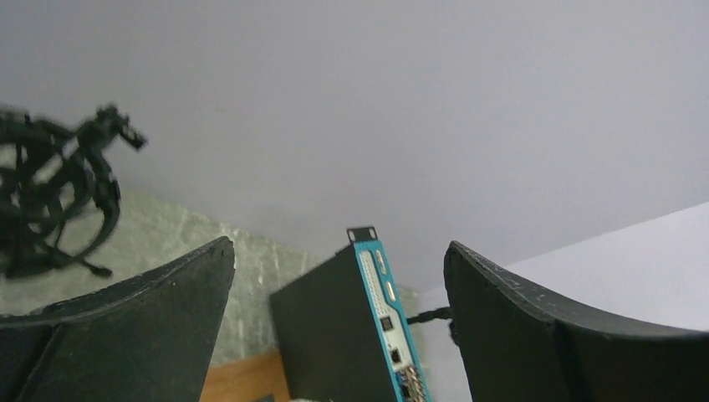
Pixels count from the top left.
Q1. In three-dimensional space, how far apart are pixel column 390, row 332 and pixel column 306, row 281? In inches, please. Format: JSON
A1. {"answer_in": 6.4}

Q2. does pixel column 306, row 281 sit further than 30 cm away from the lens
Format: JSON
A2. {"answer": true}

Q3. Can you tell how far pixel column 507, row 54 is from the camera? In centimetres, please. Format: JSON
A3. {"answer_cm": 42.4}

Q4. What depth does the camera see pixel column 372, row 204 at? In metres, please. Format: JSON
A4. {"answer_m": 0.675}

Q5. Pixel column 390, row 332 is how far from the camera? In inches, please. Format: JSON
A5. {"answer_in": 16.2}

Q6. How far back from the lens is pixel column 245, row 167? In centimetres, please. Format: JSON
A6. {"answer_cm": 54.1}

